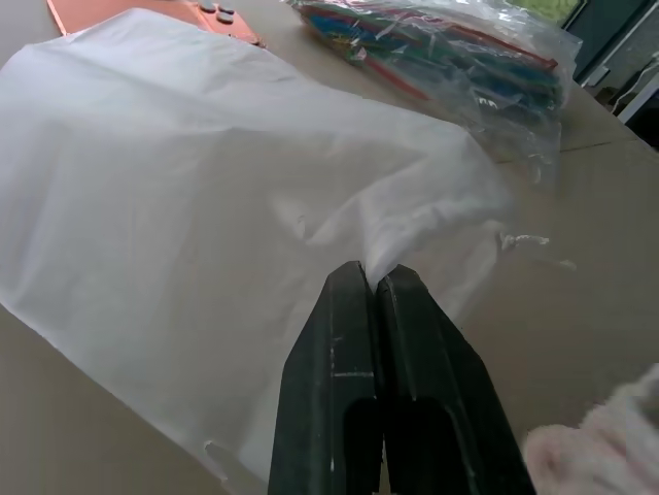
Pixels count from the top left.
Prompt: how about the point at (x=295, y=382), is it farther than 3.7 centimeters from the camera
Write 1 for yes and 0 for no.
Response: 1

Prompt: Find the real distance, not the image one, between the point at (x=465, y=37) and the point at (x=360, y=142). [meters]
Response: 0.341 meters.

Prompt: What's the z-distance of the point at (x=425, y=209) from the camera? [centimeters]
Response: 9.9 centimeters.

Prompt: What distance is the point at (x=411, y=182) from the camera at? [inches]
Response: 4.5 inches.

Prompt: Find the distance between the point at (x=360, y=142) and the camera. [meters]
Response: 0.127 meters.

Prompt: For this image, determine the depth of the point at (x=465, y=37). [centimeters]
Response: 39.3 centimeters.

